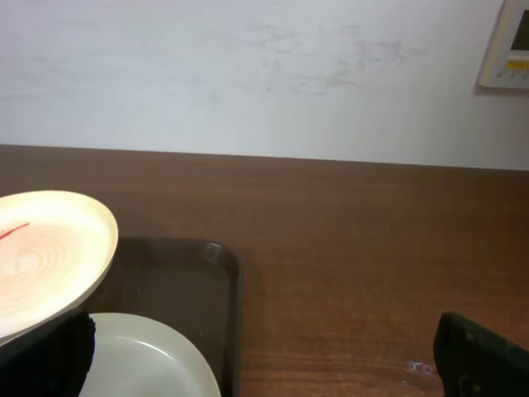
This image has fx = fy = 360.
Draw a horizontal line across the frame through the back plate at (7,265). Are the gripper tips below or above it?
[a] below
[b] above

a

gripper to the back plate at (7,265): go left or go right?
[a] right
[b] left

b

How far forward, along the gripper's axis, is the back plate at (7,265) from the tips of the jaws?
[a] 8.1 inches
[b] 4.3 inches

a

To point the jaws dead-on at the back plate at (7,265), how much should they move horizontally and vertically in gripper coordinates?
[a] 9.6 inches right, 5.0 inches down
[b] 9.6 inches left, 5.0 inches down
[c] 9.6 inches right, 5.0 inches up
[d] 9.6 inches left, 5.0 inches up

b

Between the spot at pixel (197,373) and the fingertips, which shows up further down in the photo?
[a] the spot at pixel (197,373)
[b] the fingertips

a

